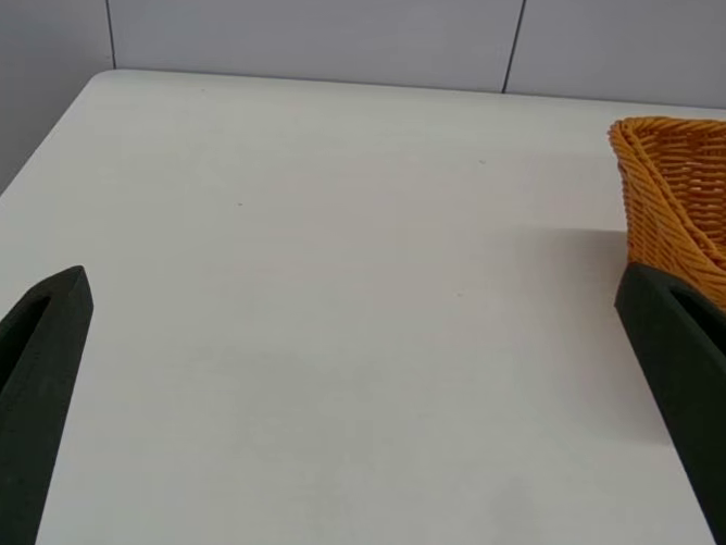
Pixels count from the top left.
Along the camera's viewing axis, the point at 510,332 is 44.2cm out.
From the viewpoint of this photo, the point at 86,520 is 29.8cm away.
Along the camera's viewing axis, the point at 715,388 is 9.7cm out.
The camera's distance to the point at 112,2 comes out to 67.5cm.
The camera's distance to the point at 595,419 comes out to 39.0cm.
